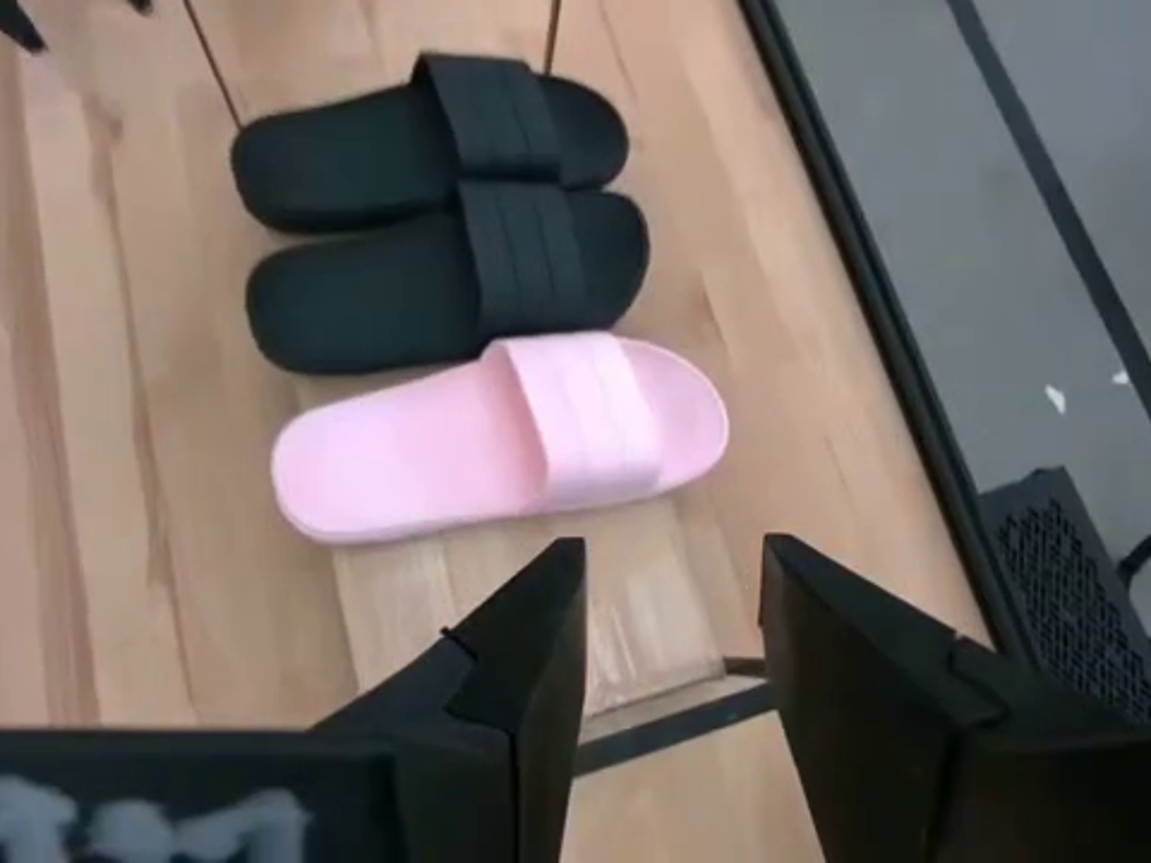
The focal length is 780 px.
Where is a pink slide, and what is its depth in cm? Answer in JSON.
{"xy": [574, 423], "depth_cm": 40.7}
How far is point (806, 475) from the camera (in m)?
0.530
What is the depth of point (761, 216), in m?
0.592
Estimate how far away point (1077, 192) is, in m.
1.793
